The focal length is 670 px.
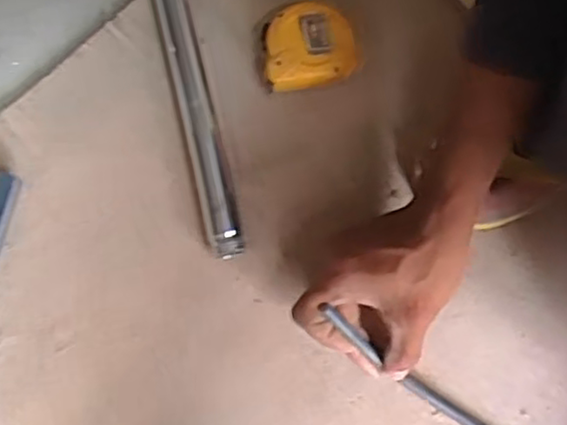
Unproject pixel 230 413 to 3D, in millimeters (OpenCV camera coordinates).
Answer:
(-37, 132, 469)

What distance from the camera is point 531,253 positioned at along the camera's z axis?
522 mm

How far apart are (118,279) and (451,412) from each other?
0.242 meters

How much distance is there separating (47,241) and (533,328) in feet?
1.147

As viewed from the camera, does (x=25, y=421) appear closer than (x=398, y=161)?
Yes

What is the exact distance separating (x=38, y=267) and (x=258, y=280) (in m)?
0.154

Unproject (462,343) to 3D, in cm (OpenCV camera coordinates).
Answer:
(12.2, 8.9, 49.9)

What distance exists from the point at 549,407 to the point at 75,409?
1.049 feet

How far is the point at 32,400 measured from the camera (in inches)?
17.58

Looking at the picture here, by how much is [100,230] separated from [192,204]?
6.8 centimetres

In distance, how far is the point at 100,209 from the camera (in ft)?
1.558

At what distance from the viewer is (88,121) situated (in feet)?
1.592

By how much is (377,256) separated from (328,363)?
97 mm

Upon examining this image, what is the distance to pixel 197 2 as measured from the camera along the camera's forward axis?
1.687ft

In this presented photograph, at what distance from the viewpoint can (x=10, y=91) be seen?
1.604 feet

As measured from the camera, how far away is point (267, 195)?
495 mm

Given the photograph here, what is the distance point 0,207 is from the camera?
0.443 metres

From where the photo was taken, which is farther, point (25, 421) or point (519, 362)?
point (519, 362)

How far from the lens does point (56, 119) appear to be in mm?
480

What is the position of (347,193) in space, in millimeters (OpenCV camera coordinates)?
(46, -16, 510)
